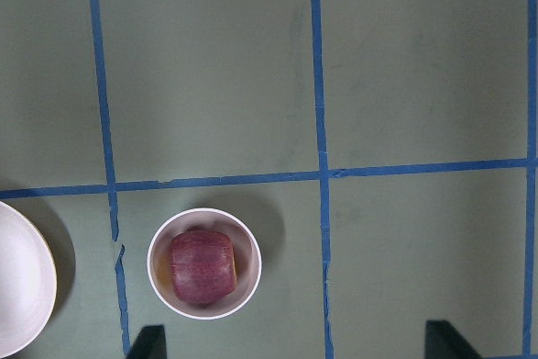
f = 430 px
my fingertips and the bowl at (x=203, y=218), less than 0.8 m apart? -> Yes.
